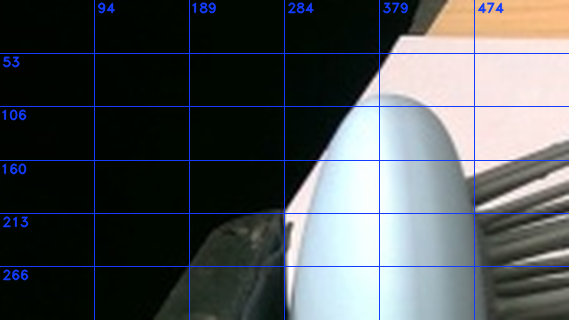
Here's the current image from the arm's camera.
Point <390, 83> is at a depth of 0.59m.
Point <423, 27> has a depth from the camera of 1.66m.
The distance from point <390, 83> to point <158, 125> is 0.73m.
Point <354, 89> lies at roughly 1.56m from the camera.
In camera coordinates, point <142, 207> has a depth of 1.25m.
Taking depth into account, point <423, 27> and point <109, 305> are 0.94m apart.
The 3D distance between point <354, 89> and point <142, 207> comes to 0.55m.
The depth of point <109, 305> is 1.23m.
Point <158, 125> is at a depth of 1.26m.
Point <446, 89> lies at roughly 0.53m from the camera.
